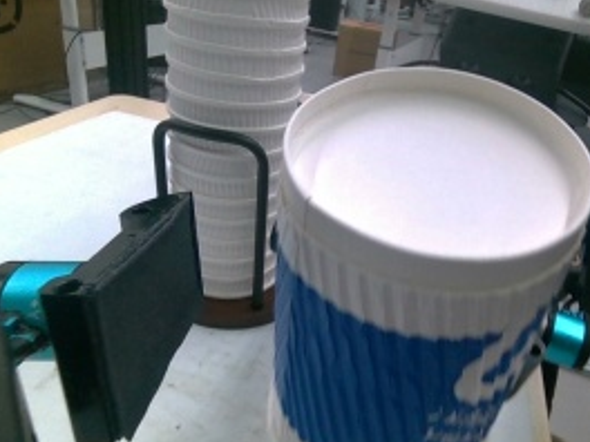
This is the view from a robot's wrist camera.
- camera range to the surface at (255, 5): 241 millimeters.
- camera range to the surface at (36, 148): 523 millimeters.
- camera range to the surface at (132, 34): 1374 millimeters.
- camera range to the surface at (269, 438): 253 millimeters.
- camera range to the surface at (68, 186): 463 millimeters.
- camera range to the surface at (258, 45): 251 millimeters.
